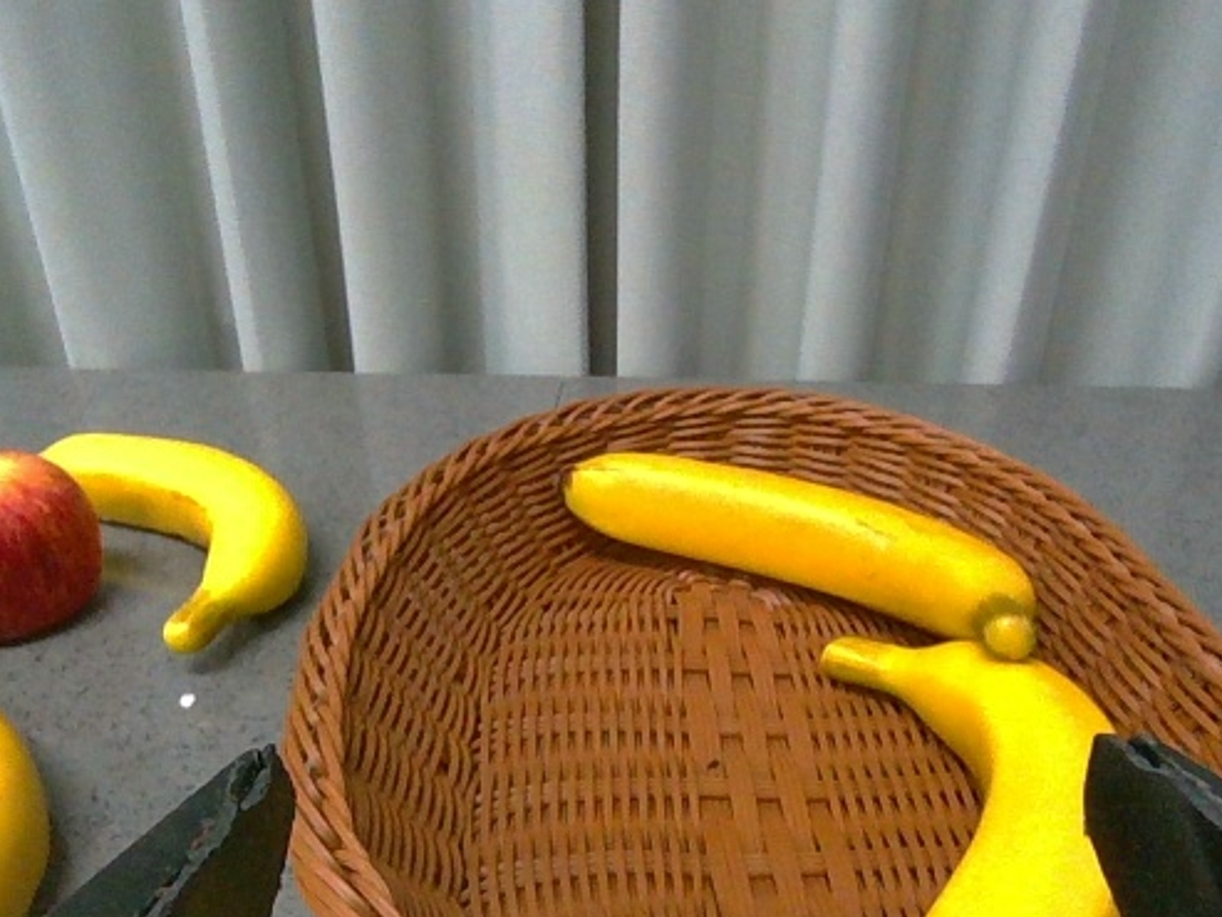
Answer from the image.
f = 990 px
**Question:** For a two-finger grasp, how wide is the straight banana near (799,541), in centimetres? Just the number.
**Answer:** 3.9

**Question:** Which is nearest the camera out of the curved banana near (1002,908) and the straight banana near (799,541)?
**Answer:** curved banana

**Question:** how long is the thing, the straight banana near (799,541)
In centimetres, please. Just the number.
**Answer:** 17.8

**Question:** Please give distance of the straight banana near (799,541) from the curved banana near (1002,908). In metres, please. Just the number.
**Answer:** 0.175

